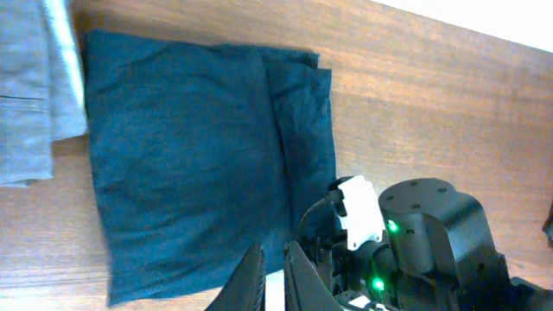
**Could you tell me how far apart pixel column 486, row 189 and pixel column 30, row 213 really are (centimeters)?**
Approximately 67.9 cm.

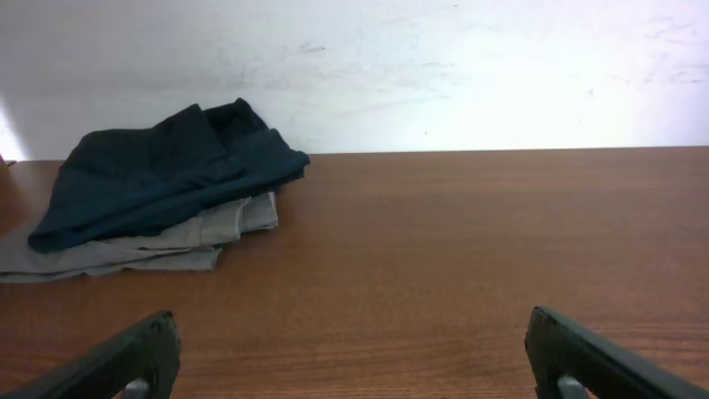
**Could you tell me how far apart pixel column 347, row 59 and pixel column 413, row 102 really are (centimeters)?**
Approximately 12.7 cm.

